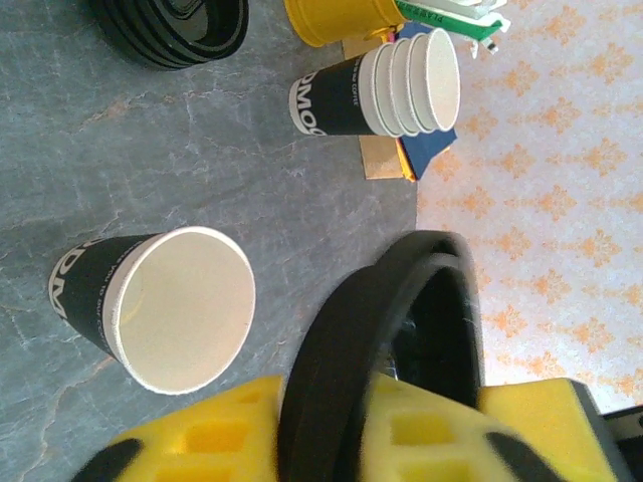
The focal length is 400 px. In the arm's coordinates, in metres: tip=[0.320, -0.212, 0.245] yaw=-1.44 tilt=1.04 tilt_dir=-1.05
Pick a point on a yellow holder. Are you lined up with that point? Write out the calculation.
Yellow holder: pixel (337, 20)
Going straight down, the gripper lands: left of the picture
Gap right in the picture ≈ 0.294 m
Gap up in the picture ≈ 0.225 m
Picture right, in the arm's axes = (cos(yaw), sin(yaw)) = (cos(-1.44), sin(-1.44)) = (0.130, -0.991)
Picture up, in the arm's axes = (-sin(yaw), cos(yaw)) = (0.991, 0.130)
Move = gap right × picture right + gap up × picture up = 0.294 × (0.130, -0.991) + 0.225 × (0.991, 0.130) = (0.261, -0.262) m
Goal = tip + move = (0.320, -0.212) + (0.261, -0.262) = (0.581, -0.474) m
Distance to move = √(0.261² + (-0.262)²) = 0.370 m
Lined up (within 0.02 m)? 0.370 ≥ 0.02, so no
